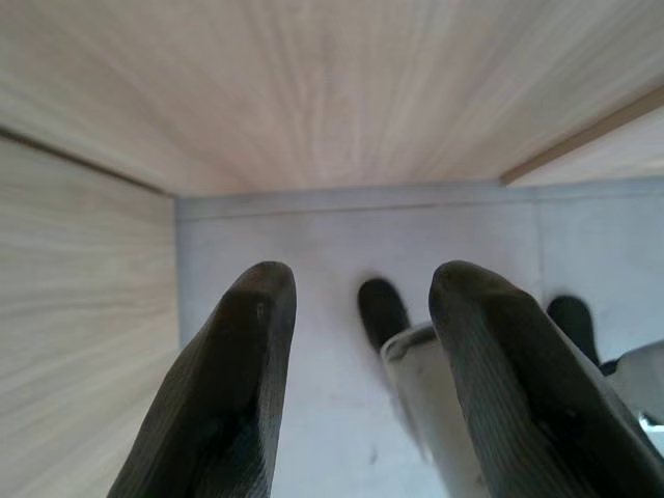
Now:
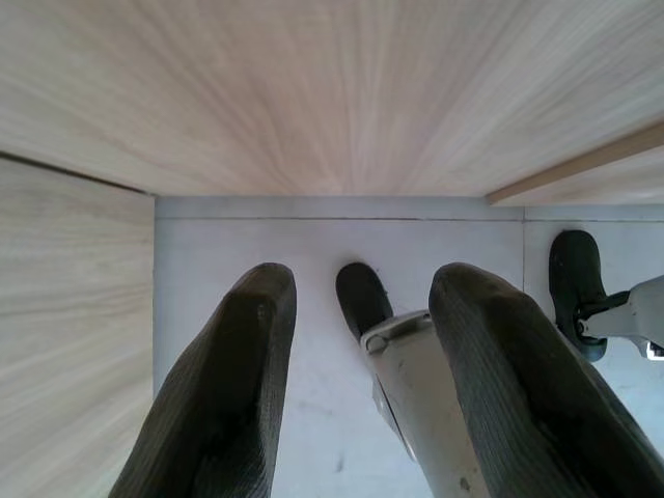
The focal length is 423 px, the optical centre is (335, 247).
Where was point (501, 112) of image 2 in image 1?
[547, 65]
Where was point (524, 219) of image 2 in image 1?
[537, 199]
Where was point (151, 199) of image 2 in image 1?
[171, 201]
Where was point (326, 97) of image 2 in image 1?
[388, 55]
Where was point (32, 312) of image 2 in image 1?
[75, 307]
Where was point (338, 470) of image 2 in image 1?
[372, 462]
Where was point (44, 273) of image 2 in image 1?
[83, 268]
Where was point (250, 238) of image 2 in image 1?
[270, 234]
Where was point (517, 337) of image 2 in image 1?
on the gripper
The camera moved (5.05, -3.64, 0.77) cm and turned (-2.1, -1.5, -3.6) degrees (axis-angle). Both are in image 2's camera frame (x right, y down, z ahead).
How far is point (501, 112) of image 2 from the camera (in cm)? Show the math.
Match in image 1: (547, 65)
Lens distortion: small
With the camera's turn undone = (547, 65) rotated by (2.1, 1.5, 3.6) degrees = (577, 58)
Disparity in x = 577 − 501 = 76 px
Pixels from centre = 577 − 335 = 242 px
Depth = (focal length × move right − pixels from centre × move ahead) ÷ disparity = (423 × 5.05 − 242 × 0.77) ÷ 76 = (2136.15 − 186.34) ÷ 76 = 1949.81 ÷ 76 = 25.7 cm
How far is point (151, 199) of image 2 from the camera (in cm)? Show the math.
Match in image 1: (171, 201)
Lens distortion: small
With the camera's turn undone = (171, 201) rotated by (2.1, 1.5, 3.6) degrees = (186, 176)
Disparity in x = 186 − 151 = 35 px
Pixels from centre = 186 − 335 = -149 px
Depth = (focal length × move right − pixels from centre × move ahead) ÷ disparity = (423 × 5.05 − (-149) × 0.77) ÷ 35 = (2136.15 − (-114.73)) ÷ 35 = 2250.88 ÷ 35 = 64.3 cm
